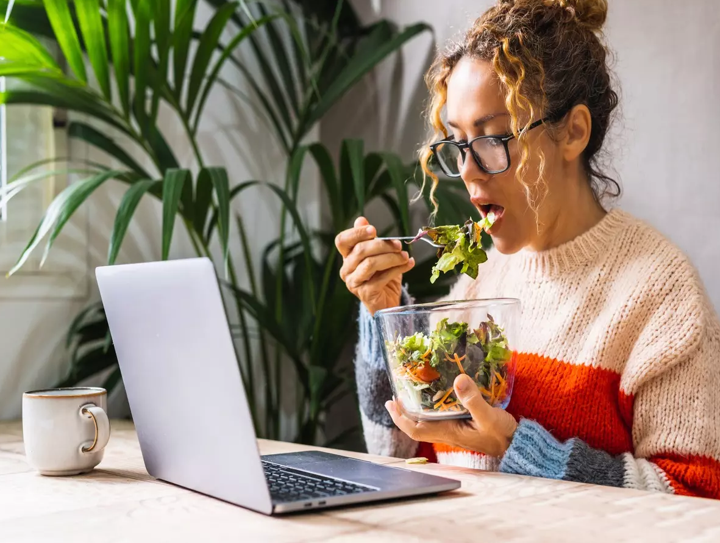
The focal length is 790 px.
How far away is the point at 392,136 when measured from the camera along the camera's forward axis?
7.02 feet

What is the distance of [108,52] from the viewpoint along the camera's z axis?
5.94 ft

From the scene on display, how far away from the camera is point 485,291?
146 centimetres

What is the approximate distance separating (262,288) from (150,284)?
4.23ft

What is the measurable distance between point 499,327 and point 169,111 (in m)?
1.35

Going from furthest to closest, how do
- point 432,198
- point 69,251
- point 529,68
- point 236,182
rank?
point 236,182
point 69,251
point 432,198
point 529,68

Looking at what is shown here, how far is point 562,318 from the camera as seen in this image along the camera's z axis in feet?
4.09

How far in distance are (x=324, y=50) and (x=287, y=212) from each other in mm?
471

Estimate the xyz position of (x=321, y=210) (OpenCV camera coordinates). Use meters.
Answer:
(-0.11, -0.18, 2.33)

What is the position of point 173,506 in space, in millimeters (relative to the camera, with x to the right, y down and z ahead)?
(-183, 230, 768)

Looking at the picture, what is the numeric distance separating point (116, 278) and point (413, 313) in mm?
339

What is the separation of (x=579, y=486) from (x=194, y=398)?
1.38ft

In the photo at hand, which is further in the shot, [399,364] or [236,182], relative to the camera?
[236,182]

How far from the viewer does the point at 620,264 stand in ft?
4.04

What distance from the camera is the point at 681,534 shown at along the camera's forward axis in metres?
0.63

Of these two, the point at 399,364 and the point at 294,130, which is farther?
the point at 294,130

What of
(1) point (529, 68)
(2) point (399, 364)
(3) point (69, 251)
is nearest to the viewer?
(2) point (399, 364)

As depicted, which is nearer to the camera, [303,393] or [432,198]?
[432,198]

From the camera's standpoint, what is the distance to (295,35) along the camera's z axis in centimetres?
169

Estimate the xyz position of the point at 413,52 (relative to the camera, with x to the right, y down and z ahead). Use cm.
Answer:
(14, -58, 209)

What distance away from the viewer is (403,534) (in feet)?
2.10

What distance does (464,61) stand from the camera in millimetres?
1261

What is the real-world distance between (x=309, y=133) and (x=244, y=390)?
68.9 inches
